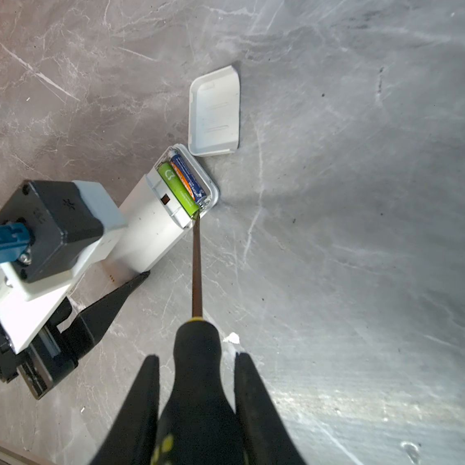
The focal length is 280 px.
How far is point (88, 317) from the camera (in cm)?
17.5
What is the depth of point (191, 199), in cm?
20.3
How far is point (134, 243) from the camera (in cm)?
23.2
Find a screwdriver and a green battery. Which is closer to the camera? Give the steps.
Screwdriver: pixel (199, 429), depth ≈ 6.5 cm
Green battery: pixel (166, 171), depth ≈ 21.0 cm
Compare the depths: 6.5 < 21.0
Closer to the camera: screwdriver
